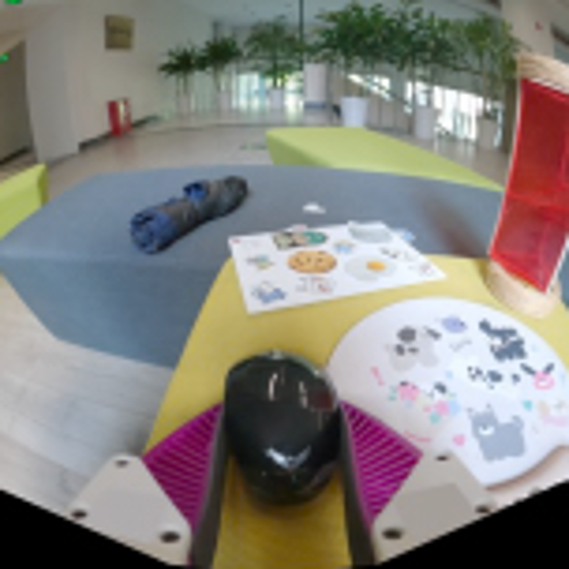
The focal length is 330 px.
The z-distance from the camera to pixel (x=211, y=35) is 496 cm.
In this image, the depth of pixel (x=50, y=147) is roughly 378 cm.
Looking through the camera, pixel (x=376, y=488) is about 8 cm away.
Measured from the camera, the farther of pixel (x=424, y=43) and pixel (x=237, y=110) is pixel (x=237, y=110).
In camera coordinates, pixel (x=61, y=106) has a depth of 342 cm.
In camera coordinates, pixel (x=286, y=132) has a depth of 129 cm.
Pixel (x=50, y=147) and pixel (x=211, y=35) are 377 cm apart.
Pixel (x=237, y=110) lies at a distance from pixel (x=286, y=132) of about 494 cm.
